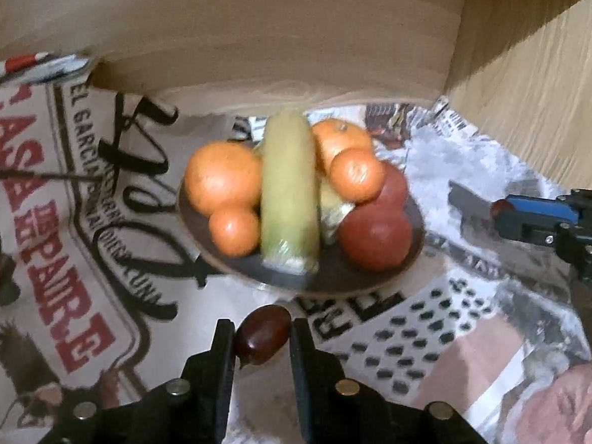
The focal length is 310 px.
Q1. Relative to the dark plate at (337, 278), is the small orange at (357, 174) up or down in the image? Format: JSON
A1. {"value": "up"}

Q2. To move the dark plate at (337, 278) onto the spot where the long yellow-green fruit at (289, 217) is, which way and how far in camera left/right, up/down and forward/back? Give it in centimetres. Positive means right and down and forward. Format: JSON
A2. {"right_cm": -2.9, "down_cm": -3.5, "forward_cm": -0.5}

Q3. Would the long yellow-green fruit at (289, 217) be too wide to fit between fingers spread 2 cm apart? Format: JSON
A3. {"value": true}

